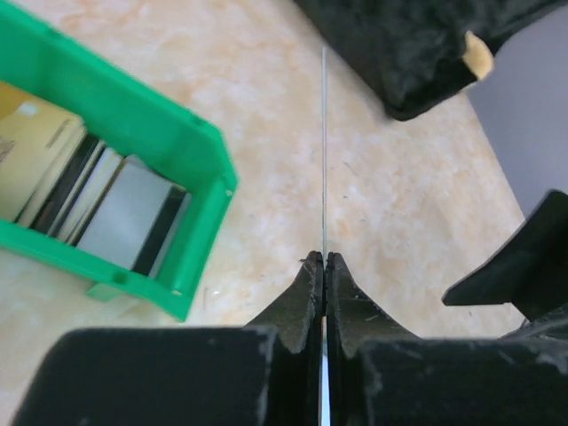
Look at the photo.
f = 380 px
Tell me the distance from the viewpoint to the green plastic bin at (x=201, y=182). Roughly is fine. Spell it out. thirty-one centimetres
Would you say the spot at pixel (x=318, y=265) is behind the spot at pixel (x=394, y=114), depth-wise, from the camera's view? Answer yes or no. no
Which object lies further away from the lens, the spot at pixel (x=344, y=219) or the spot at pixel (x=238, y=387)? the spot at pixel (x=344, y=219)
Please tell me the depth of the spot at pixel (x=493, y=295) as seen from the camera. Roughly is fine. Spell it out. twenty-eight centimetres
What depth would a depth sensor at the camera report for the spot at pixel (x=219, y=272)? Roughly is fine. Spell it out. thirty-three centimetres
